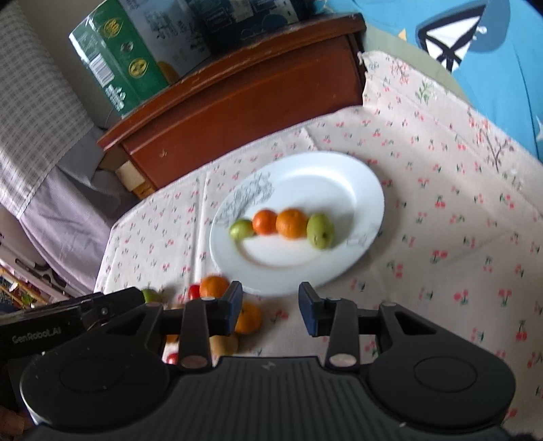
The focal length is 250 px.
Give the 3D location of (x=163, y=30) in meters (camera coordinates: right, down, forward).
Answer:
(-0.187, -0.353, 0.318)

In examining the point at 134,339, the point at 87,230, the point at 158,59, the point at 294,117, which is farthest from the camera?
the point at 87,230

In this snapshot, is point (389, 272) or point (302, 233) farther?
point (302, 233)

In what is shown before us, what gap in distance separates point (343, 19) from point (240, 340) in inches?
17.47

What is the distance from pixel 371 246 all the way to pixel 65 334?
0.832 feet

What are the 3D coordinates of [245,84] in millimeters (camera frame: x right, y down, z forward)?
(-35, -226, 353)

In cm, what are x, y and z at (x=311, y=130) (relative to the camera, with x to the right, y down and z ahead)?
(7.2, -16.2, 39.3)

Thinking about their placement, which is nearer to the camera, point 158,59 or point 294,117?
point 158,59

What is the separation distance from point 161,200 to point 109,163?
304 millimetres

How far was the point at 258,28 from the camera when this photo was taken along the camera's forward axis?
0.45m

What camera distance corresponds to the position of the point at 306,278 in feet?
0.73

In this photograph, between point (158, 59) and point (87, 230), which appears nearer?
point (158, 59)

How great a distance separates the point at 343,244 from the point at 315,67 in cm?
29.3

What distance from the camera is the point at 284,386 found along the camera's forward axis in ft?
0.16

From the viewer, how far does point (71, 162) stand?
489mm

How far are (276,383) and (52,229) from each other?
2.481ft

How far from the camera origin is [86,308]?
12.1cm

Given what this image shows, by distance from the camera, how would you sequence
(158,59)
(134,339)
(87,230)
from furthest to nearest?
(87,230)
(158,59)
(134,339)

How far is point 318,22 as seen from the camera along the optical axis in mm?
277

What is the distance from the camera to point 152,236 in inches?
15.63

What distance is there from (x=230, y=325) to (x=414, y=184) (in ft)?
0.84

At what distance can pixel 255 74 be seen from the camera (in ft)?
1.12

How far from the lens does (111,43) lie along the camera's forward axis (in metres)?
0.25
